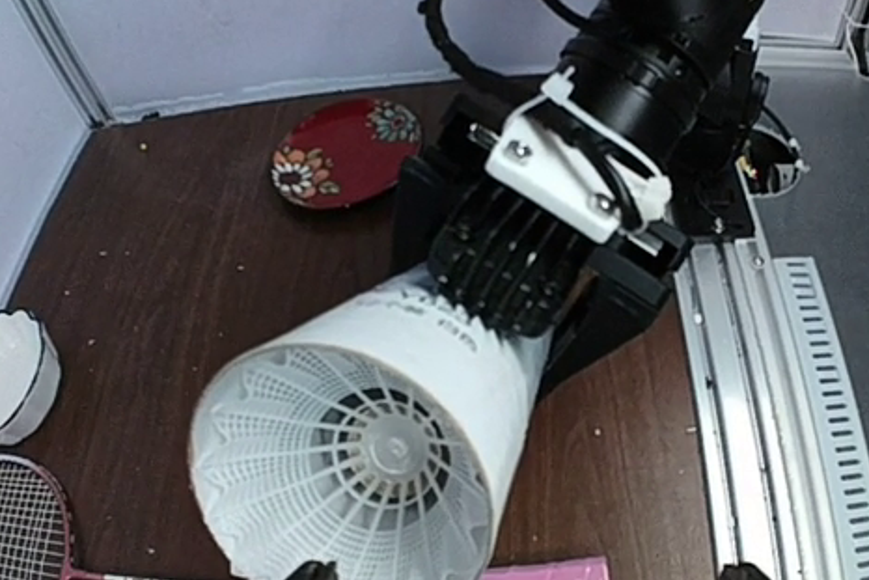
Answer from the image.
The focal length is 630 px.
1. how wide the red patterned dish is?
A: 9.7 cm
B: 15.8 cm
B
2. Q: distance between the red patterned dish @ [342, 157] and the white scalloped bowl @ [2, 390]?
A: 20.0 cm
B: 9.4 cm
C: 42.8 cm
C
